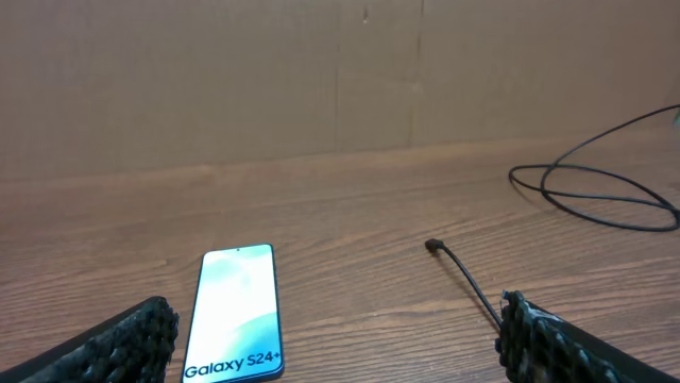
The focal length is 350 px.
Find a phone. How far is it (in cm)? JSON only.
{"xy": [235, 350], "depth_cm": 27.0}
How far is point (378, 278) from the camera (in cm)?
35.6
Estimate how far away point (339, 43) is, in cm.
56.5
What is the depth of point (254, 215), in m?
0.460
